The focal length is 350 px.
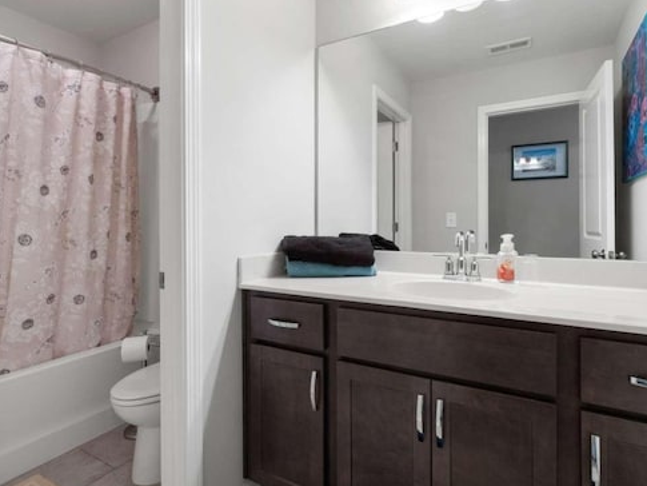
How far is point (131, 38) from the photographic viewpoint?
2537mm

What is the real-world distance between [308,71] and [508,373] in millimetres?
1604

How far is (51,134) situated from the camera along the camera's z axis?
197cm

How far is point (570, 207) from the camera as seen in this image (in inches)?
54.2

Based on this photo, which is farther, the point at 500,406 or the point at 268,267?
the point at 268,267

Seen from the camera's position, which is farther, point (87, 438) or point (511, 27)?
point (87, 438)

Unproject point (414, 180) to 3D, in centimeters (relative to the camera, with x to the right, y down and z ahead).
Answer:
(46, -31, 175)

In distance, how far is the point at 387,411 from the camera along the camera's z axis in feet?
3.65

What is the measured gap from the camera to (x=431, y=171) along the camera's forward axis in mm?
1691

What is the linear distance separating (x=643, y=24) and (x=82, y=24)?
3.15m

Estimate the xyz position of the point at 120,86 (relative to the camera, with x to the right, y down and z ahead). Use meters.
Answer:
(-1.27, -0.99, 2.25)

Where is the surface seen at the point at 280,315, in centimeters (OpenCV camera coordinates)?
(-15, 26, 132)

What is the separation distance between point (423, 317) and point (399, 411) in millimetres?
307

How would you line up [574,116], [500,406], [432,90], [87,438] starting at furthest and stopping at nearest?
[87,438] > [432,90] > [574,116] > [500,406]

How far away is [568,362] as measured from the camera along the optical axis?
0.85 m

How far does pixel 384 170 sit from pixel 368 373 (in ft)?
3.46

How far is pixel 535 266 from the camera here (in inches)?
55.1

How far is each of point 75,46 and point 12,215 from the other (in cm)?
152

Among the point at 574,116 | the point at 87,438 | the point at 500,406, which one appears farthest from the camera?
the point at 87,438

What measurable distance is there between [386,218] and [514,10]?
41.1 inches

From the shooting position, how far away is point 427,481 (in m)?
1.05

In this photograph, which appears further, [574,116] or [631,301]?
[574,116]

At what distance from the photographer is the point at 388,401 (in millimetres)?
1109
